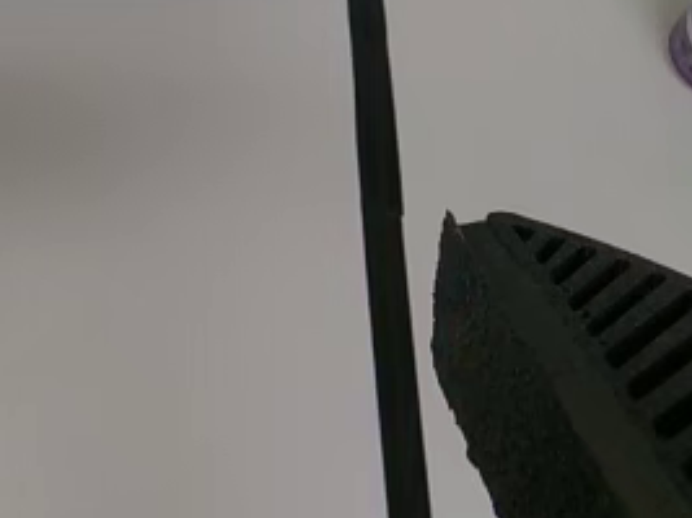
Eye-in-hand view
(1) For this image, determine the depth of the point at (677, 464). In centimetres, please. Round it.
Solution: approximately 8 centimetres
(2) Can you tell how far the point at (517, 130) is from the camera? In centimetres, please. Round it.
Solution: approximately 51 centimetres
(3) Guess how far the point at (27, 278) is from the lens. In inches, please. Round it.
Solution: approximately 17 inches
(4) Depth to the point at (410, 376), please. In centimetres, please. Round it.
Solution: approximately 46 centimetres
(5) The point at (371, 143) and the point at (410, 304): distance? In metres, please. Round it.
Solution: approximately 0.08 metres
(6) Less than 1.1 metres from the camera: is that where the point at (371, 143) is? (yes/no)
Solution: yes
